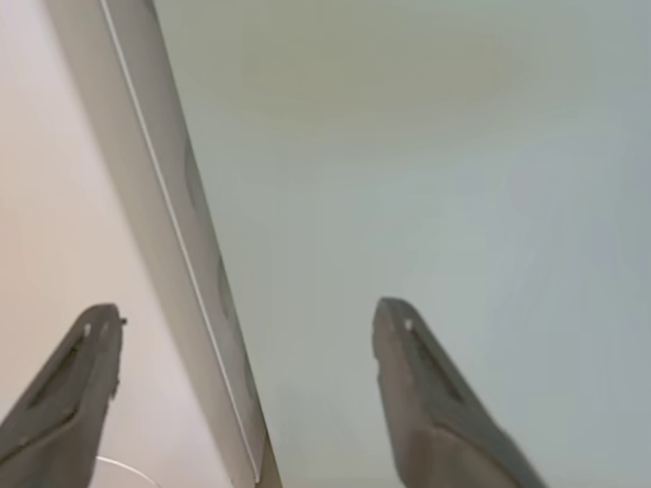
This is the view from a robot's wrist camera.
Find the depth of pixel 569,22. Use cm. Round it.
From the lens, pixel 569,22 is about 23 centimetres away.
Please tell me the depth of pixel 650,103 as seen from the camera. Use cm. Round it.
From the viewpoint of this photo, pixel 650,103 is 25 centimetres away.
In terms of distance to the camera, which is greater: pixel 45,114 or pixel 65,444?
Measured from the camera, the farther of pixel 45,114 and pixel 65,444 is pixel 45,114.
What's the depth of pixel 23,65 in this frame, in cm? Round it.
The range from the camera to pixel 23,65 is 23 centimetres.
Give an estimate of the distance between pixel 45,114 and pixel 65,444. Use cm. Round it.
The 3D distance between pixel 45,114 and pixel 65,444 comes to 20 centimetres.
Camera-to-pixel 378,131 range, in cm? Round it.
The distance between the camera and pixel 378,131 comes out to 26 centimetres.
